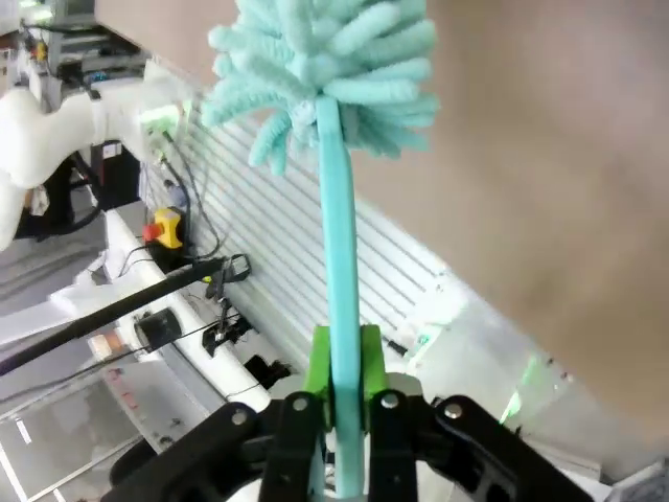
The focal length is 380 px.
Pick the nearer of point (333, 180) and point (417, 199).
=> point (333, 180)
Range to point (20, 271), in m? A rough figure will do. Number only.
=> 2.81
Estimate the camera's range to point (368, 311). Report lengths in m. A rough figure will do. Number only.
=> 0.59
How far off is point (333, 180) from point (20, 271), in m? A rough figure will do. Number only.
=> 4.11
